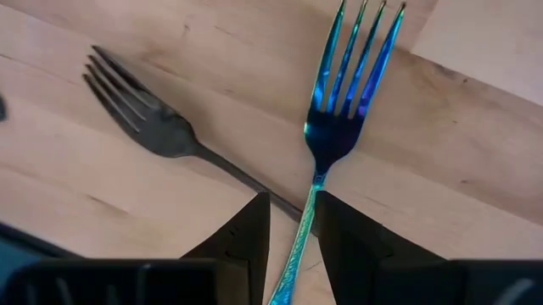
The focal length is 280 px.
side-to-side offset of the dark metal fork @ (153, 119) from fingertips
Use mm. A rough figure will do. Use a full sentence.
The arm's lateral step to align the jaws with the dark metal fork @ (153, 119) is 66 millimeters left.

Is the closest approach of the TCP's axis to the blue fork @ (343, 111) within 20 millimeters? Yes or no?
no

Given the gripper's current pointing direction, how far ahead of the fingertips is the blue fork @ (343, 111) (mm)? A rough figure will do. Use a full sentence.
Along the gripper's pointing direction, the blue fork @ (343, 111) lies ahead of the fingertips by 22 millimeters.

In the eye-in-hand camera, how far vertically is the dark metal fork @ (153, 119) from the gripper's approach line (mm)? A rough figure will do. Use a full sentence.
The up/down offset of the dark metal fork @ (153, 119) from the tool axis, in the tool frame, is 26 millimeters up.

